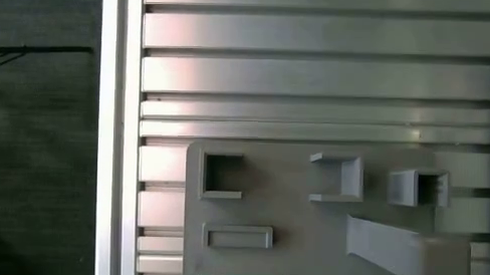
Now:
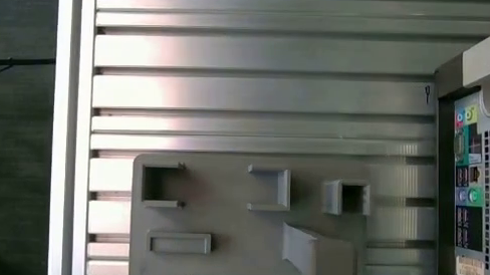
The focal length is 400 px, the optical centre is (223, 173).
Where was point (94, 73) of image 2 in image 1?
[143, 55]
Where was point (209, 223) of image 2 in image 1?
[268, 215]
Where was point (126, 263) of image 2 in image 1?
[178, 258]
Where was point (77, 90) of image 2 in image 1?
[125, 73]
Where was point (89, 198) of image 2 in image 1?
[139, 188]
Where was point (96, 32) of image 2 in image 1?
[144, 10]
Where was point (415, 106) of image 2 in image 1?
[486, 91]
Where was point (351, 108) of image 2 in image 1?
[419, 93]
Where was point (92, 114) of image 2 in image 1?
[141, 99]
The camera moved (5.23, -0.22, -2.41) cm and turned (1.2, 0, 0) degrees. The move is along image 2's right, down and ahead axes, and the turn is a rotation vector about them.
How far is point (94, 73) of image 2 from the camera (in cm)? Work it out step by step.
Match in image 1: (143, 55)
Lens distortion: small
Corrected for the turn = (143, 55) rotated by (-1.2, 0, 0) degrees = (143, 64)
Parallax in x = 143 − 94 = 49 px
Pixels from centre = 143 − 223 = -80 px
Depth = (focal length × move right − pixels from centre × move ahead) / parallax = (400 × 5.23 − (-80) × (-2.41)) / 49 = (2092 − 192.8) / 49 = 1899.2 / 49 = 38.8 cm
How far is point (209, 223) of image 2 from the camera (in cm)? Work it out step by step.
Match in image 1: (268, 215)
Lens distortion: small
Corrected for the turn = (268, 215) rotated by (-1.2, 0, 0) degrees = (268, 223)
Parallax in x = 268 − 209 = 59 px
Pixels from centre = 268 − 223 = 45 px
Depth = (focal length × move right − pixels from centre × move ahead) / parallax = (400 × 5.23 − 45 × (-2.41)) / 59 = (2092 − (-108.45)) / 59 = 2200.45 / 59 = 37.3 cm
